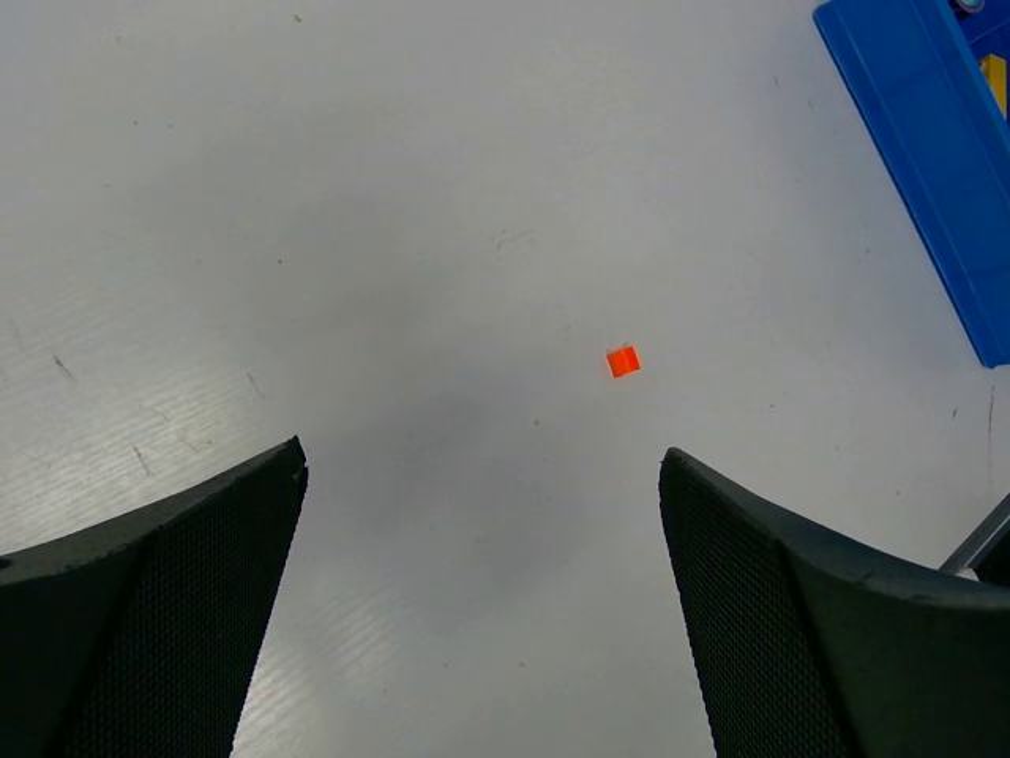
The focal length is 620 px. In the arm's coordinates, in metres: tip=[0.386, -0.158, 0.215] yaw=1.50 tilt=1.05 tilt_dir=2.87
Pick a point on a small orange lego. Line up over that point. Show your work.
Small orange lego: at (622, 362)
Where the gripper would land: (369, 459)
Error right in the picture ~ 0.157 m
Error up in the picture ~ 0.065 m
Picture right, in the arm's axes = (cos(yaw), sin(yaw)) = (cos(1.50), sin(1.50)) = (0.071, 0.997)
Picture up, in the arm's axes = (-sin(yaw), cos(yaw)) = (-0.997, 0.071)
Move = error right * picture right + error up * picture up = 0.157 * (0.071, 0.997) + 0.065 * (-0.997, 0.071) = (-0.054, 0.161) m
New position = tip + move = (0.386, -0.158) + (-0.054, 0.161) = (0.332, 0.003) m
Length of the move = sqrt((-0.054)**2 + 0.161**2) = 0.170 m
Already lined up (within 0.02 m)? 0.170 >= 0.02, so no
